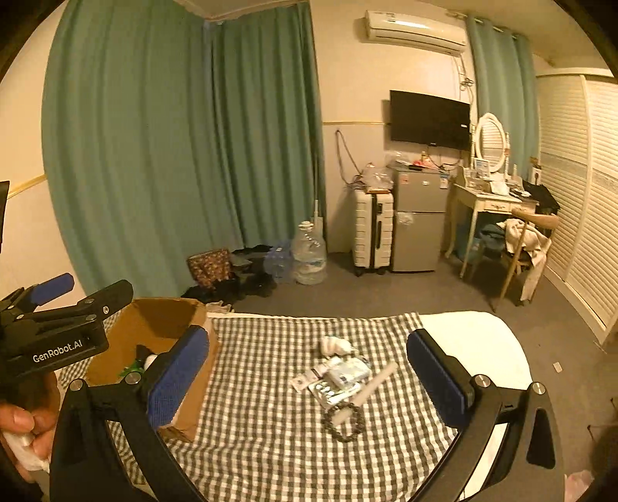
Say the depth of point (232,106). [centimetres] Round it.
169cm
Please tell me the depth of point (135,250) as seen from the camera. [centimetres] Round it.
102cm
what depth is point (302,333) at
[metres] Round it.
0.56m
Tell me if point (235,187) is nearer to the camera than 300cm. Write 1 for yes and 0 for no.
1
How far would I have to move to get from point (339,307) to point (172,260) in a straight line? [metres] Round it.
1.15m
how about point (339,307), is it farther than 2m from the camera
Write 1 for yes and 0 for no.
0
